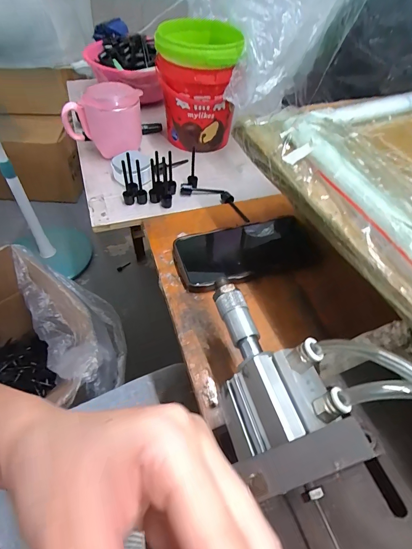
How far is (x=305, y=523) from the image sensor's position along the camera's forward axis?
0.658ft

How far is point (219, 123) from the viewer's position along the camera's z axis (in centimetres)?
50.5

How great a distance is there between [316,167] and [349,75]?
20.7cm

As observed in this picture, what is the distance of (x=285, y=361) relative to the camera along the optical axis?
0.20m

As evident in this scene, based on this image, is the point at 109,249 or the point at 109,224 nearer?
the point at 109,224

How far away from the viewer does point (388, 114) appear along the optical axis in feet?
1.08

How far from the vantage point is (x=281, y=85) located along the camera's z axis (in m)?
0.47

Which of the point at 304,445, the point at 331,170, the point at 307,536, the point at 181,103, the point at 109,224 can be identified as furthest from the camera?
the point at 181,103

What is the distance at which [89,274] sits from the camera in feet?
4.20

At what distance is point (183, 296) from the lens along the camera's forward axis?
1.141ft

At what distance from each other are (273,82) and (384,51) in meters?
0.14

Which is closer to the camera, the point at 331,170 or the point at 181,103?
the point at 331,170

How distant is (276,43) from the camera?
43.0 cm

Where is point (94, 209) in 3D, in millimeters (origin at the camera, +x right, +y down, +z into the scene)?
(-150, -87, 430)

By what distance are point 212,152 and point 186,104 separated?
9.4cm

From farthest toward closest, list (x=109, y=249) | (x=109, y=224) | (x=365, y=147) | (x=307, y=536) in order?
(x=109, y=249), (x=109, y=224), (x=365, y=147), (x=307, y=536)

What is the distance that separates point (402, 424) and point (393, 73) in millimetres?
370

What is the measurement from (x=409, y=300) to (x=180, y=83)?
0.42 metres

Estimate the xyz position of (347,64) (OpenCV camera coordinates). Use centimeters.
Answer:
(16.5, -24.5, 37.4)

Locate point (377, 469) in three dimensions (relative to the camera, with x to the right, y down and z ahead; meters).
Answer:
(0.111, 0.126, 0.208)

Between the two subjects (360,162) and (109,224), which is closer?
(360,162)

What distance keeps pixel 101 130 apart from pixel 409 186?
1.399ft

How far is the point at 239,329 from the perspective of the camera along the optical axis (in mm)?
244
